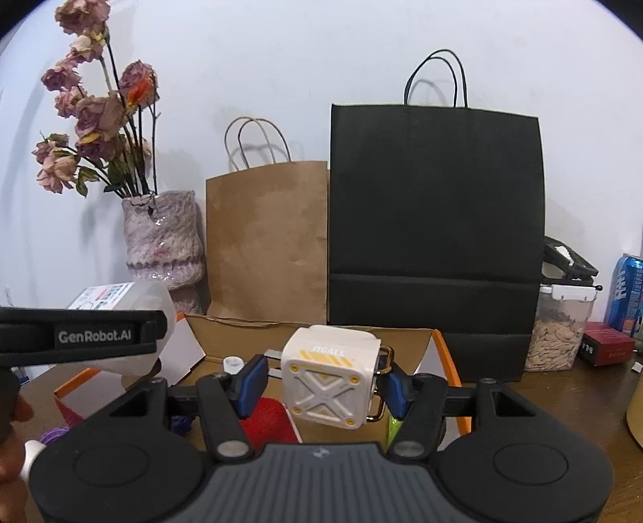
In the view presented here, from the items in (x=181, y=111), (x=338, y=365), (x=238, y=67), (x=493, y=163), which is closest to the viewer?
(x=338, y=365)

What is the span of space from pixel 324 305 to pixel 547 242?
12.41 inches

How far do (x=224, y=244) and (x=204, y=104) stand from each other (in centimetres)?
27.0

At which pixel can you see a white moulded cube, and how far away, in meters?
(330, 376), 0.119 meters

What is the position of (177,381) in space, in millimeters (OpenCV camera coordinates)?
(-183, 115, 334)

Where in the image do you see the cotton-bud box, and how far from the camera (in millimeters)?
(121, 298), 166 millimeters

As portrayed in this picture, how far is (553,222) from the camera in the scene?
36.3 cm

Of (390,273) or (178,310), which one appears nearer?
(390,273)

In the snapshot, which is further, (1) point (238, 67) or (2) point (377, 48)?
(1) point (238, 67)

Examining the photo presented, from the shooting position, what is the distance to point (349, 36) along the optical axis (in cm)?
34.7

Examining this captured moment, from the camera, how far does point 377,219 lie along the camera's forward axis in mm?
321

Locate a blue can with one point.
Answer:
(627, 294)

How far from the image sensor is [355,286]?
13.47 inches

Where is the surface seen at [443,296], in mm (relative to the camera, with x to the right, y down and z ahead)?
(137, 6, 321)

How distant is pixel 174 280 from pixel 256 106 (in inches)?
12.18

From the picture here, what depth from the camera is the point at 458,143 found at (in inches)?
10.95

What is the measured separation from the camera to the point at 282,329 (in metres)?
0.361

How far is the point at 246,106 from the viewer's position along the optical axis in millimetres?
417

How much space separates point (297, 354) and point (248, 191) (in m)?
0.340

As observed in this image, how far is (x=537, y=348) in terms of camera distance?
1.036 feet

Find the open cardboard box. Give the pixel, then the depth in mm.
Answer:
(442, 350), 271 mm
